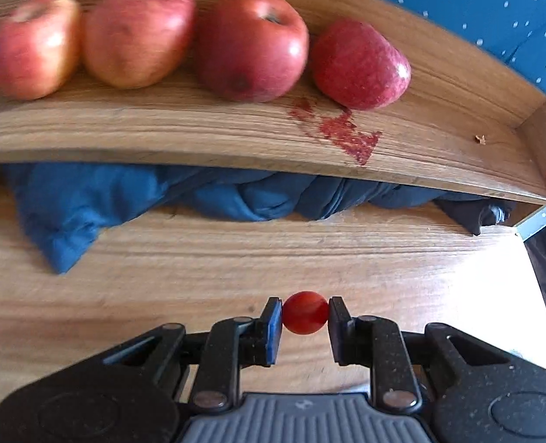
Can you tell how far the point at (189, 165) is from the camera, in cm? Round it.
From where the picture was taken, the point at (189, 165) is about 18cm away.
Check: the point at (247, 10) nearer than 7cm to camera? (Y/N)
N.
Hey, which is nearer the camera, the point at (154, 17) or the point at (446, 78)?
Comparing the point at (154, 17) and the point at (446, 78), the smaller distance from the camera belongs to the point at (154, 17).
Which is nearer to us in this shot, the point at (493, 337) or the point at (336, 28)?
In the comparison between the point at (493, 337) and the point at (336, 28), the closer to the camera is the point at (336, 28).
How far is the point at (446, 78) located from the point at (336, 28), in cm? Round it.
The direct distance between the point at (446, 78) and the point at (336, 28) works out to 14cm.
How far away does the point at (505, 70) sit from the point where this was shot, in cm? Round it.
The point at (505, 70) appears at a camera distance of 23cm.
